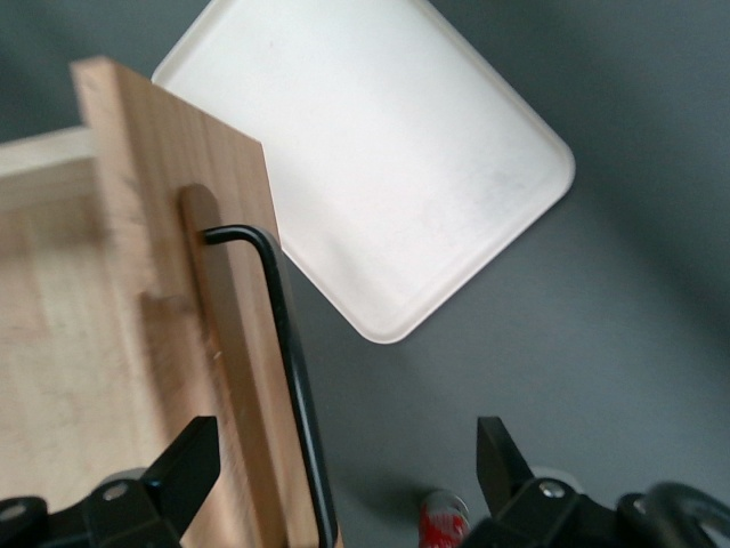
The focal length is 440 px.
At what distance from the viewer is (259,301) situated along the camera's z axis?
0.23 m

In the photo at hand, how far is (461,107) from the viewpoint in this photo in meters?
0.43

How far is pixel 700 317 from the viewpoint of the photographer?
421 millimetres

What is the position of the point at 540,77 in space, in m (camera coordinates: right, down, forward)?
(0.163, -0.189, 0.418)

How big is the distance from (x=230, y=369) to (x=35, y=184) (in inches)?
4.83

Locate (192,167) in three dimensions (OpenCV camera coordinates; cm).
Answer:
(-7.9, -4.8, 19.5)

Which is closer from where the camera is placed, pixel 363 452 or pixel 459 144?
pixel 459 144

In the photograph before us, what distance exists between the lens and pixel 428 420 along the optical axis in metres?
0.47

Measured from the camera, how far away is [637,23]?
0.40 m

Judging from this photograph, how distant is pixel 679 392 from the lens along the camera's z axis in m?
0.43

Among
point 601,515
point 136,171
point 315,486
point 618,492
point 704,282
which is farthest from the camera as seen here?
point 618,492

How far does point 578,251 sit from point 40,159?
424 mm

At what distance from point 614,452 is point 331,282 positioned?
0.34 meters

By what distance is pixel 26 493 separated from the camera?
0.840 feet

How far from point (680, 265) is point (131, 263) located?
46.5 centimetres

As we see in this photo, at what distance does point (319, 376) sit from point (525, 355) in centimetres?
22.0

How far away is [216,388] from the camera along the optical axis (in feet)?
0.58

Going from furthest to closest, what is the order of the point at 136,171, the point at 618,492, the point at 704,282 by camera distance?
the point at 618,492 > the point at 704,282 > the point at 136,171

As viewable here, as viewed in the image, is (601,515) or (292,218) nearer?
(601,515)

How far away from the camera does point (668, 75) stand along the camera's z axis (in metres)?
0.40

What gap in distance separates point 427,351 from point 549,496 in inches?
14.77

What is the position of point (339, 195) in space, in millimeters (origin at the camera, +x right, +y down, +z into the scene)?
(-32, -82, 461)

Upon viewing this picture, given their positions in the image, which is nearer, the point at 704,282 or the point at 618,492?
the point at 704,282
